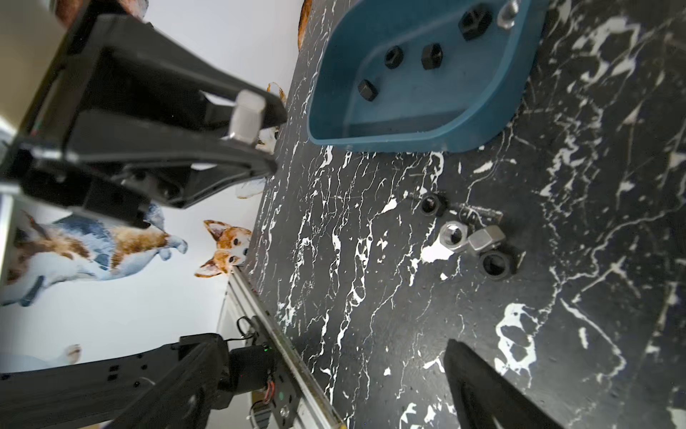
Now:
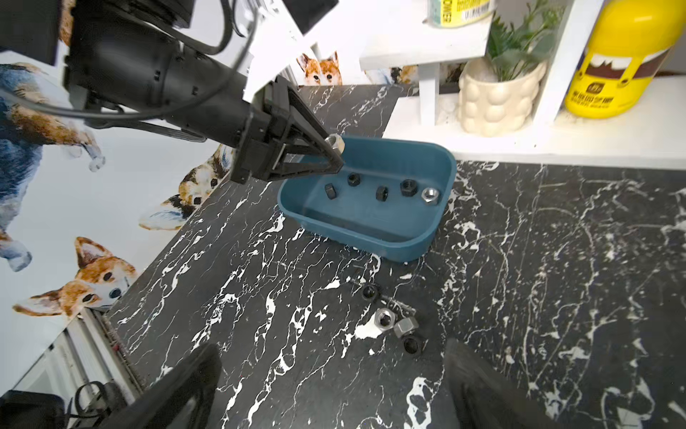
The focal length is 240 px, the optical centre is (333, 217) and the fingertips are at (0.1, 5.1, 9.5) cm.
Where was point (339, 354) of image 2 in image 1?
[406, 282]
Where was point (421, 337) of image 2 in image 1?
[513, 250]
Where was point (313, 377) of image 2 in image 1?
[384, 307]
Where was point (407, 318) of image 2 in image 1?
[485, 228]
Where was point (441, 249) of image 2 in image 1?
[545, 102]
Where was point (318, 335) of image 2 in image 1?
[382, 264]
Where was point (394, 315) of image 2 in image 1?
[467, 228]
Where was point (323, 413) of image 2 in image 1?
[399, 341]
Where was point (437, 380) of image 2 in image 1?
[544, 306]
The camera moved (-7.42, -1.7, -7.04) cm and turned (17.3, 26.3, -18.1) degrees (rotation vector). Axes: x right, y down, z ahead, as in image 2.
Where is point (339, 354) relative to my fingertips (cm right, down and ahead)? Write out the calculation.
Same point in image 1: (406, 282)
Lens distortion: small
With the camera's turn undone = (406, 282) rotated by (-17.3, -26.3, 18.1) degrees = (257, 373)
Shift in x = 257 - 339 = -82 px
Pixels from centre = 257 - 333 = -76 px
Depth = (focal length × move right - pixels from centre × move ahead) / shift = (240 × (-7.42) - (-76) × (-7.04)) / (-82) = (-1780.8 - 535.04) / (-82) = -2315.84 / (-82) = 28.2 cm
Right of the camera ≈ 0.7 cm
Down from the camera ≈ 15.0 cm
From the fingertips = (right, down, depth) - fingertips = (0.7, 15.0, 28.2) - (0.1, 5.1, 9.5) = (0.6, 9.9, 18.7) cm
Between the fingers? no
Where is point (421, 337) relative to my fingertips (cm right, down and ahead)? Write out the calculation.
Same point in image 1: (513, 250)
Lens distortion: small
With the camera's turn undone = (513, 250) rotated by (-17.3, -26.3, 18.1) degrees = (362, 351)
Shift in x = 362 - 421 = -59 px
Pixels from centre = 362 - 333 = 29 px
Depth = (focal length × move right - pixels from centre × move ahead) / shift = (240 × (-7.42) - 29 × (-7.04)) / (-59) = (-1780.8 - (-204.16)) / (-59) = -1576.64 / (-59) = 26.7 cm
Right of the camera ≈ 9.9 cm
Down from the camera ≈ 12.5 cm
From the fingertips = (right, down, depth) - fingertips = (9.9, 12.5, 26.7) - (0.1, 5.1, 9.5) = (9.8, 7.4, 17.2) cm
Between the fingers? no
